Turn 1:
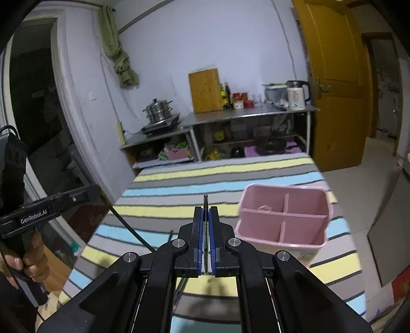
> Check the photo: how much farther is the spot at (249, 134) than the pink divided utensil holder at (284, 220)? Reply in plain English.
The spot at (249, 134) sits 52.2 inches further back.
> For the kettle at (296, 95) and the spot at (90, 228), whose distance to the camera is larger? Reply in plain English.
The spot at (90, 228) is deeper.
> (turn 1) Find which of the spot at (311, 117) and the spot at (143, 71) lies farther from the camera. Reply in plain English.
The spot at (143, 71).
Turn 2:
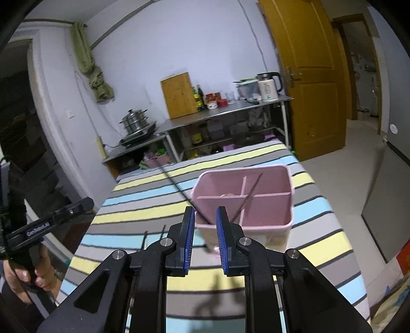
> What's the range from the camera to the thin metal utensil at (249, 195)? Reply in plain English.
8.7 inches or so.
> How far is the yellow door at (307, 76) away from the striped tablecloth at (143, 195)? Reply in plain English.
Straight line: 62.1 inches.
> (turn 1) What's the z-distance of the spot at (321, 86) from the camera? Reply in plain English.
It's about 36.0 inches away.
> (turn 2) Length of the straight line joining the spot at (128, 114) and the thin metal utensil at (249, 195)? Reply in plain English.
That's roughly 57.4 inches.
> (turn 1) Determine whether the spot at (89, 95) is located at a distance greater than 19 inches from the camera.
Yes
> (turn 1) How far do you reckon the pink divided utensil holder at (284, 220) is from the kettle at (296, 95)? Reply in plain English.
About 45.7 inches.
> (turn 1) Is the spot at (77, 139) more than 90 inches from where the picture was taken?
No
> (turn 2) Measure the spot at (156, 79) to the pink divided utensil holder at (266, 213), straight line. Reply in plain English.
Roughly 66.5 inches in a straight line.
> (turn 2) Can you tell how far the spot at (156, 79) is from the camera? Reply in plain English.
Looks like 55.5 inches.
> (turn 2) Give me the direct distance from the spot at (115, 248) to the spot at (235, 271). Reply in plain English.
Roughly 17.0 inches.
